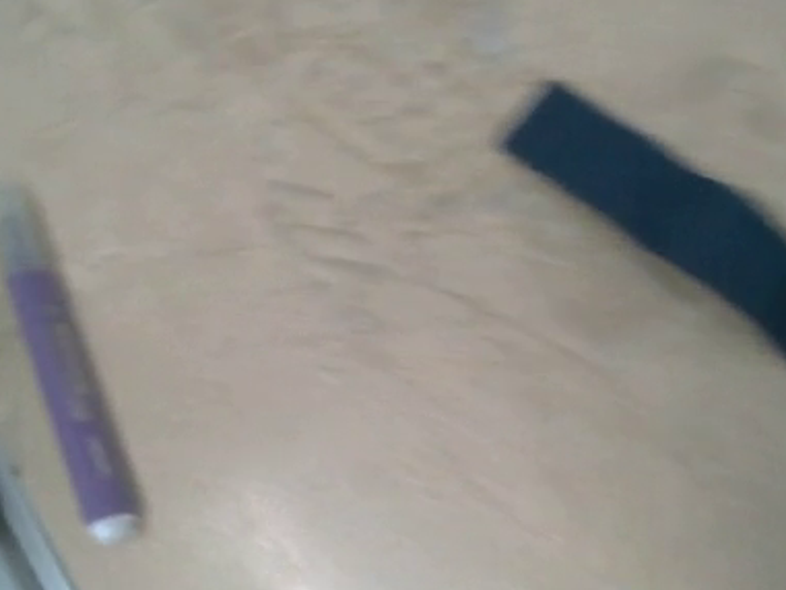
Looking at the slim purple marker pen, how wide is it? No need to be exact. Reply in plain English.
I'd say 2 centimetres.

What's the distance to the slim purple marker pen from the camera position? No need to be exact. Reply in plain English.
The slim purple marker pen sits about 27 centimetres away.

